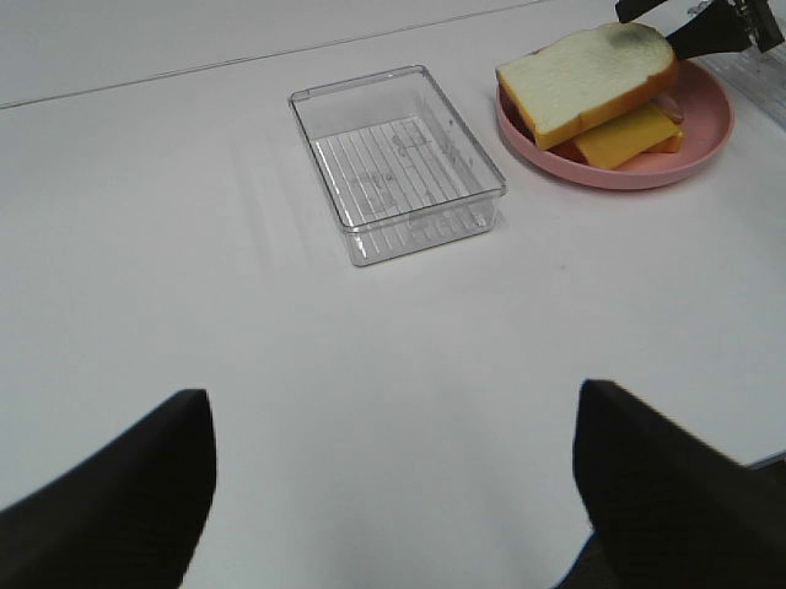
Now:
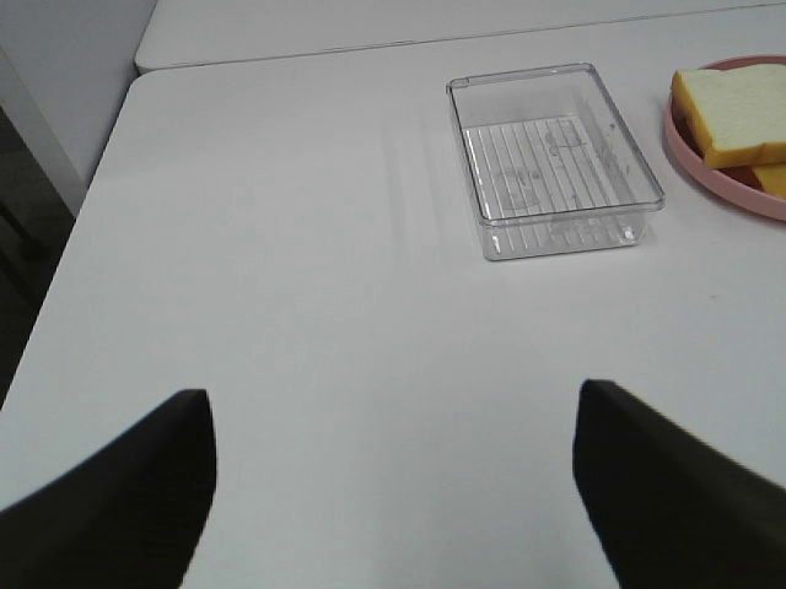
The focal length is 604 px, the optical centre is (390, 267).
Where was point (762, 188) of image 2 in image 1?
[587, 162]
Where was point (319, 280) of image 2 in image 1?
[186, 315]
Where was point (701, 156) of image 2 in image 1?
[533, 140]
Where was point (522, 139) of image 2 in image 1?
[371, 144]
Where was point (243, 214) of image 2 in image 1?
[89, 259]
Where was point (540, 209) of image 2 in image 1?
[398, 209]
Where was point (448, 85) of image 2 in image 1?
[290, 99]
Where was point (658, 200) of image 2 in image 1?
[502, 186]
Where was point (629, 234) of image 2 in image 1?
[482, 221]
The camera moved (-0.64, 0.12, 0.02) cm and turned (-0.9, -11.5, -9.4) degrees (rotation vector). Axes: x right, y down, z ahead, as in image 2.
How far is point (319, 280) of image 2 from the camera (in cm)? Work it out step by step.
In image 1: (186, 315)
Lens distortion: small
Corrected for the turn = (186, 315) rotated by (0.9, 11.5, 9.4) degrees = (310, 281)
Disparity in x = 310 - 319 = -9 px, too small to triangulate
Estimated depth ≈ 47.1 cm
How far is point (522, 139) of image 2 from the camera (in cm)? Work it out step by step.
In image 1: (371, 144)
Lens distortion: small
Corrected for the turn = (371, 144) rotated by (0.9, 11.5, 9.4) degrees = (515, 140)
Disparity in x = 515 - 522 = -7 px, too small to triangulate
Estimated depth ≈ 56.9 cm
